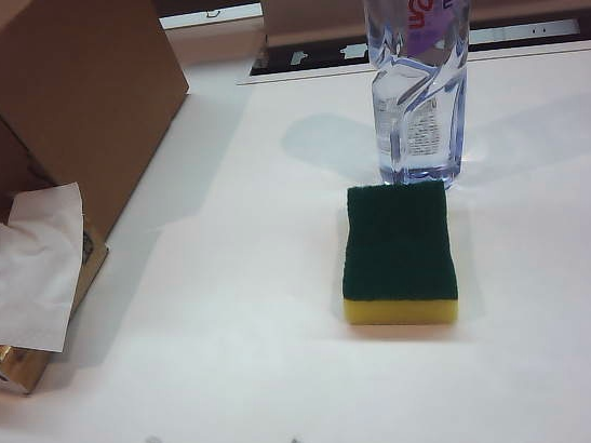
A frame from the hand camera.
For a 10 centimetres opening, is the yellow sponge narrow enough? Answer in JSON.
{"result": true}
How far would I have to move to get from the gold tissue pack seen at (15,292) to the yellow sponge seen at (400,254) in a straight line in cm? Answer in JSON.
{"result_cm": 26.4}
